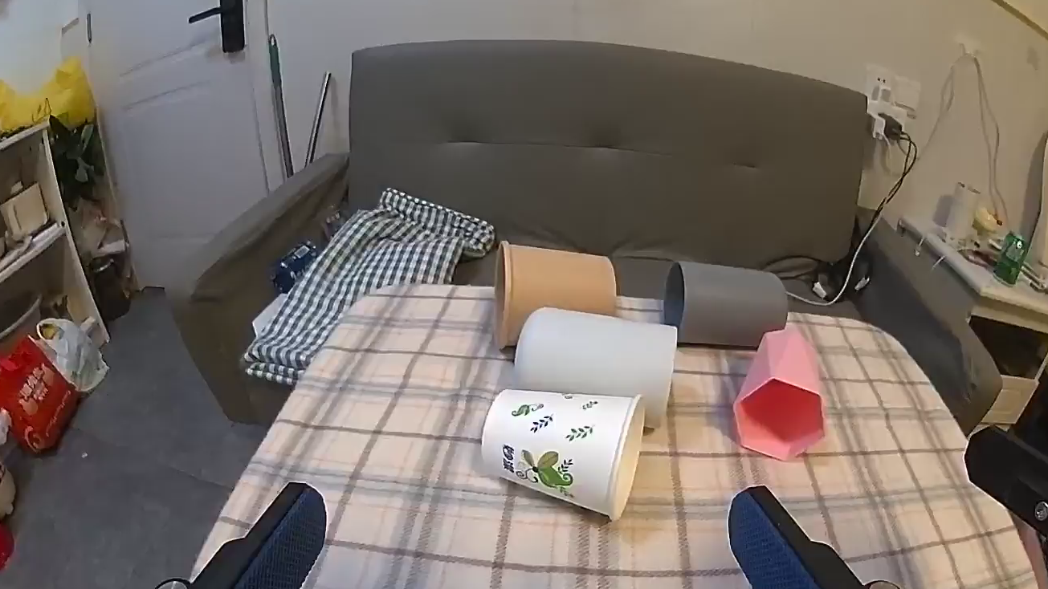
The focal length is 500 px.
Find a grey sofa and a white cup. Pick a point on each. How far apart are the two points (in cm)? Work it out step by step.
Grey sofa: pixel (609, 161), depth ≈ 94.4 cm
White cup: pixel (597, 366), depth ≈ 30.5 cm
Offset in the image plane ≈ 41.1 cm
Depth offset = 94.4 − 30.5 = 63.9 cm
Total distance = √(offset in the image plane² + depth offset²) = √(41.1² + 63.9²) = 76.0 cm
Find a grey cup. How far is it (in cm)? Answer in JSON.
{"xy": [729, 306], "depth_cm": 38.3}
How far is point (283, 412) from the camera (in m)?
0.34
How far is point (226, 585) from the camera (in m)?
0.06
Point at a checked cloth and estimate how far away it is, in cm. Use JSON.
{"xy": [376, 266], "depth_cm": 84.3}
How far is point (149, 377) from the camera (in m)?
1.13
